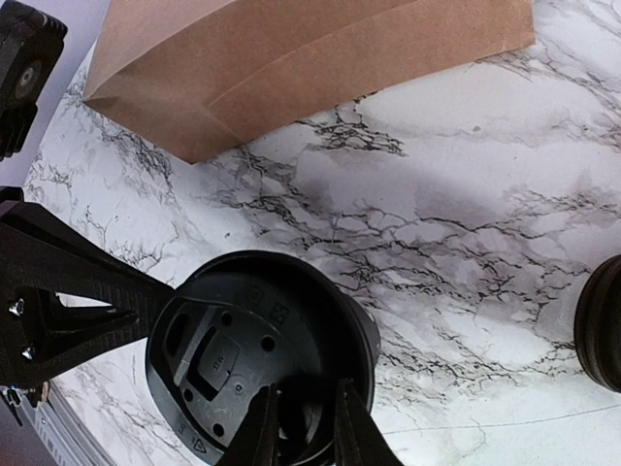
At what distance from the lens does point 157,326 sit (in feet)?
0.384

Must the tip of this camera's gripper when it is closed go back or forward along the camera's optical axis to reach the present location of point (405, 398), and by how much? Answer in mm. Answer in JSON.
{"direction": "forward", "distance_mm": 94}

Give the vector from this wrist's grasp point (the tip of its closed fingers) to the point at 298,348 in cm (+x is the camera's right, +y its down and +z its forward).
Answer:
(-0.2, -1.7, 0.1)

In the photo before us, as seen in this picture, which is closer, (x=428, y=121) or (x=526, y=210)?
(x=526, y=210)

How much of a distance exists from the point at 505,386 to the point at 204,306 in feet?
0.603

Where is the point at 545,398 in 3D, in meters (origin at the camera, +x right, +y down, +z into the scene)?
(0.154, 0.106, 0.154)

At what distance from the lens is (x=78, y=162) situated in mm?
364

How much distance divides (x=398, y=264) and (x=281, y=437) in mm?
142

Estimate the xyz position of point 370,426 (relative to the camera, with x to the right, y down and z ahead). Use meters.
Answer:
(0.016, 0.046, 0.068)

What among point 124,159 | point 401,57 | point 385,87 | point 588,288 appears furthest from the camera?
point 124,159

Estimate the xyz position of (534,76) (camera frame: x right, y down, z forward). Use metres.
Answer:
(0.176, -0.117, 0.193)

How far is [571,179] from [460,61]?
0.387 feet

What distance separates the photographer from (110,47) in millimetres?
179

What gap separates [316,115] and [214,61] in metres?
0.098

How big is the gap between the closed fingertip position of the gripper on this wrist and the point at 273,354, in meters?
0.017

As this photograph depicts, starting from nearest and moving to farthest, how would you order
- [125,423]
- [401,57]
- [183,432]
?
[183,432]
[401,57]
[125,423]

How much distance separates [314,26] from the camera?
17.4 cm

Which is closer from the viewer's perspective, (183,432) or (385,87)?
(183,432)

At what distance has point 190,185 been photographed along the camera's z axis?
27.9cm

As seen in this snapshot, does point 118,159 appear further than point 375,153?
Yes

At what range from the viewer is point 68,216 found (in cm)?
34.9

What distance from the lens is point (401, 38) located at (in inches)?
7.61

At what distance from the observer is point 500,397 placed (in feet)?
0.545

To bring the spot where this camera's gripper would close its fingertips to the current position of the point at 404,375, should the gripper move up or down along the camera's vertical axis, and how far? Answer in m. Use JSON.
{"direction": "down", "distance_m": 0.039}

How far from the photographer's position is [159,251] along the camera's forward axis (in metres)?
0.278

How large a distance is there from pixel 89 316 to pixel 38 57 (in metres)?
0.106

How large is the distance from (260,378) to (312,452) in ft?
0.095
